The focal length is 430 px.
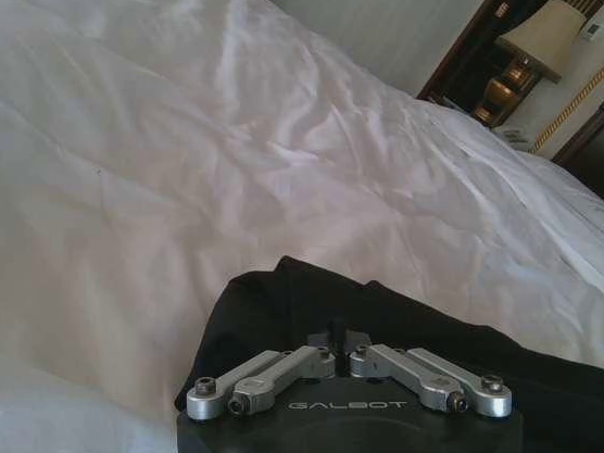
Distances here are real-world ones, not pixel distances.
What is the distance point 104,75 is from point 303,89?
17.64 inches

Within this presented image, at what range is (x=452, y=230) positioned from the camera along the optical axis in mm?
613

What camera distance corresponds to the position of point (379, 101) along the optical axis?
117.6cm

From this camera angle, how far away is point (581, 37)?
8.070 feet

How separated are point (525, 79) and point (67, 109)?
278.0 centimetres

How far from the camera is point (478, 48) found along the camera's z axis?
348.8cm

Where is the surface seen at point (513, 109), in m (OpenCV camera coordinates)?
(1.333, -0.740, 2.690)

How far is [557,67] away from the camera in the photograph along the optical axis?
233.6 centimetres

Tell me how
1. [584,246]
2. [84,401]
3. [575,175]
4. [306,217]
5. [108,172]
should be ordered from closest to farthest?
1. [84,401]
2. [108,172]
3. [306,217]
4. [584,246]
5. [575,175]

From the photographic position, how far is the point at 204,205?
0.348 m

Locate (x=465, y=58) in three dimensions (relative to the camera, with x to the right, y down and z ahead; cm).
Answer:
(134.6, -138.5, 353.6)

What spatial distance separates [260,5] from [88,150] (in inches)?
45.58

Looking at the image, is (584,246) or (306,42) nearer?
(584,246)

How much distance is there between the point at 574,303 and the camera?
667mm

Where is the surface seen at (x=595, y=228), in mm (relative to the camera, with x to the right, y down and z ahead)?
(725, 5, 1035)

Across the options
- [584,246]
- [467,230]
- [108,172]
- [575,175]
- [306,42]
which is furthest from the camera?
[575,175]

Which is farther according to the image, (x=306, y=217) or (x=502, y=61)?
(x=502, y=61)

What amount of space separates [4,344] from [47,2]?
0.403 metres

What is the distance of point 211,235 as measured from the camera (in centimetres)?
32.2

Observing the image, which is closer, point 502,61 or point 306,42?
point 306,42

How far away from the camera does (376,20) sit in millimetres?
3435

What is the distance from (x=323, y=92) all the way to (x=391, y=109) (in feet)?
1.441

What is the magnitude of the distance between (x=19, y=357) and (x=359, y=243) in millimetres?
293
